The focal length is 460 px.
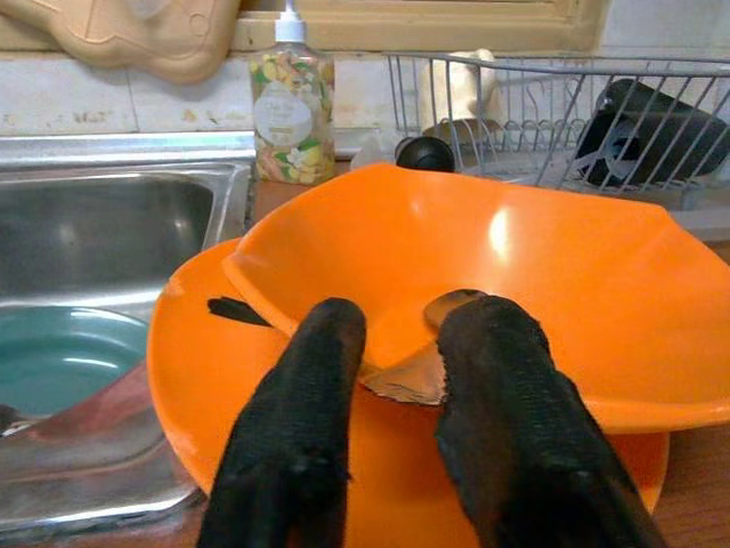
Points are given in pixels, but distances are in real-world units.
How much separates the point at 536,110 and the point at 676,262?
0.474m

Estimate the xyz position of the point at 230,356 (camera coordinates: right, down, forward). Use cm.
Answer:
(-5.9, 3.9, 20.4)

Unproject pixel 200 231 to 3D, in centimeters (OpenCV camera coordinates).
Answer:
(-16.4, -3.9, 45.5)

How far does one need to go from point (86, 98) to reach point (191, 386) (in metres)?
0.498

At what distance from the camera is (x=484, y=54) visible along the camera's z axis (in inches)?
17.94

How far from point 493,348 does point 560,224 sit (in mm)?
189

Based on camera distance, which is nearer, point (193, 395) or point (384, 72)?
point (193, 395)

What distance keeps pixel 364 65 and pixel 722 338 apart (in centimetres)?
50.4

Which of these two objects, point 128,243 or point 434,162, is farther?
point 128,243

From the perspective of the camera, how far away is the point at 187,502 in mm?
151

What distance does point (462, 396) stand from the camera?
80 millimetres

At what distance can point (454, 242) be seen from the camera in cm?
25.8

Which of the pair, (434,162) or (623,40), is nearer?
(434,162)

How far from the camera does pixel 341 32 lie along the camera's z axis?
1.799 feet

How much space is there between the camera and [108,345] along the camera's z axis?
39.7 cm

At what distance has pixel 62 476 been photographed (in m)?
0.157

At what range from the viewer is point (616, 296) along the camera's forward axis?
0.682 feet
